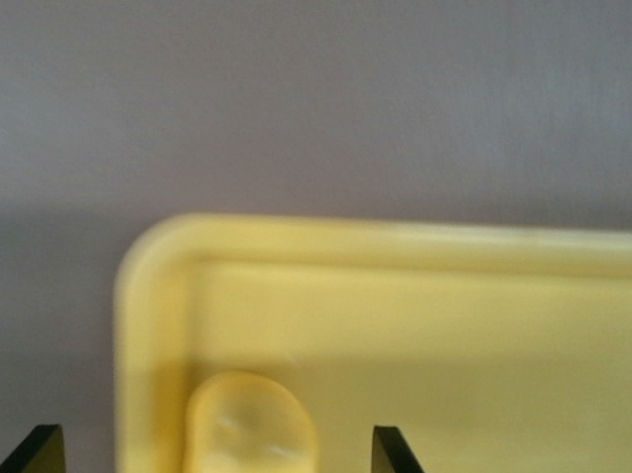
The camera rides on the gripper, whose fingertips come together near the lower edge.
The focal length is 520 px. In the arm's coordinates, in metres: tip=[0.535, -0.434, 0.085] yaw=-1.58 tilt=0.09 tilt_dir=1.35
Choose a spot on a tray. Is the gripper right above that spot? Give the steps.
Tray: at (489, 340)
Where the gripper would land: (242, 391)
Error right in the picture ≈ 0.112 m
Error up in the picture ≈ 0.019 m
Picture right, in the arm's axes = (cos(yaw), sin(yaw)) = (cos(-1.58), sin(-1.58)) = (-0.009, -1.000)
Picture up, in the arm's axes = (-sin(yaw), cos(yaw)) = (1.000, -0.009)
Move = error right × picture right + error up × picture up = 0.112 × (-0.009, -1.000) + 0.019 × (1.000, -0.009) = (0.018, -0.112) m
Target = tip + move = (0.535, -0.434) + (0.018, -0.112) = (0.553, -0.546) m
Distance to move = √(0.018² + (-0.112)²) = 0.113 m
Lined up (within 0.02 m)? 0.113 ≥ 0.02, so no
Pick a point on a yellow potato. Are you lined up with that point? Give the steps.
Yellow potato: at (248, 472)
Where the gripper would land: (242, 391)
Error right in the picture ≈ 0.003 m
Error up in the picture ≈ -0.028 m
Picture right, in the arm's axes = (cos(yaw), sin(yaw)) = (cos(-1.58), sin(-1.58)) = (-0.009, -1.000)
Picture up, in the arm's axes = (-sin(yaw), cos(yaw)) = (1.000, -0.009)
Move = error right × picture right + error up × picture up = 0.003 × (-0.009, -1.000) + (-0.028) × (1.000, -0.009) = (-0.028, -0.003) m
Target = tip + move = (0.535, -0.434) + (-0.028, -0.003) = (0.507, -0.437) m
Distance to move = √((-0.028)² + (-0.003)²) = 0.028 m
Lined up (within 0.02 m)? 0.028 ≥ 0.02, so no
